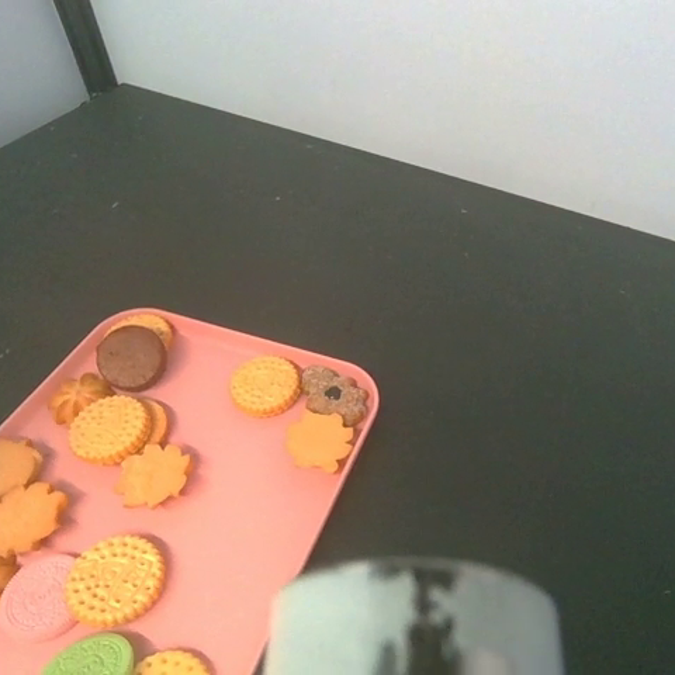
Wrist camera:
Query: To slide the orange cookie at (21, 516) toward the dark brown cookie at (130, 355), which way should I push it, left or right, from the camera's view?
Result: right
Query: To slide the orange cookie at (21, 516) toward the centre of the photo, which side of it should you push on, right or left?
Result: left
